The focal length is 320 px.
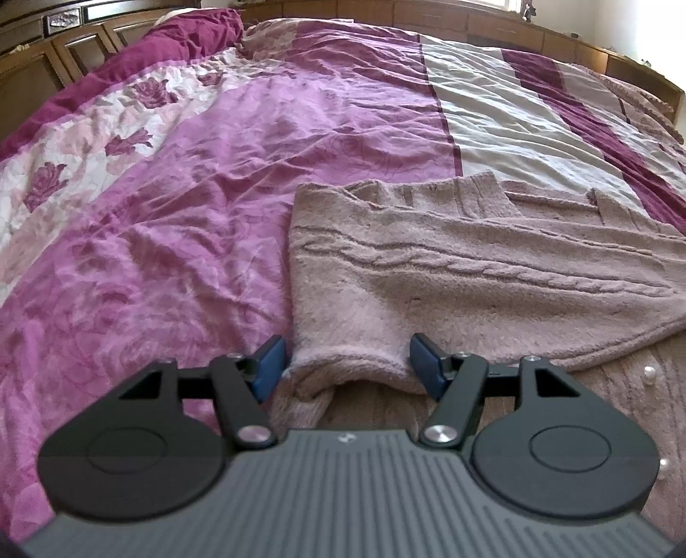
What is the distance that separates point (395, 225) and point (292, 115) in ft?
0.965

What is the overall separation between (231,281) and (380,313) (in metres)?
0.098

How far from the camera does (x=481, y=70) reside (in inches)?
28.03

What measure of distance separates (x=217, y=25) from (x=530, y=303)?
1266mm

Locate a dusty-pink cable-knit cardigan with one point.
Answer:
[450, 265]

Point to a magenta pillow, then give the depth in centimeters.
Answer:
[180, 39], 70.3 centimeters

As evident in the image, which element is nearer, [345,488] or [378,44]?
[345,488]

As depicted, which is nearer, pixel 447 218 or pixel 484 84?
pixel 447 218

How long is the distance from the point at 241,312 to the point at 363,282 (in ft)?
0.246

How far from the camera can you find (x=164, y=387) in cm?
7.2

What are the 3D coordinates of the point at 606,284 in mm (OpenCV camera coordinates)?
(197, 16, 183)

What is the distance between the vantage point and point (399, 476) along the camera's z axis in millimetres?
48

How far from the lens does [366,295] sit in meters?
0.185

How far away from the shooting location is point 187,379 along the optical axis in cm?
8.3

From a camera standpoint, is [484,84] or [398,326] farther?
[484,84]

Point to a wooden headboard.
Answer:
(64, 56)

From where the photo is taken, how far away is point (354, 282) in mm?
190

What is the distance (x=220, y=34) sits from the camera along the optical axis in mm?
841

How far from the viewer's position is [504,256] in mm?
204

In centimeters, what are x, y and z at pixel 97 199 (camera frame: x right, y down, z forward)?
(-28.8, -7.3, 27.9)
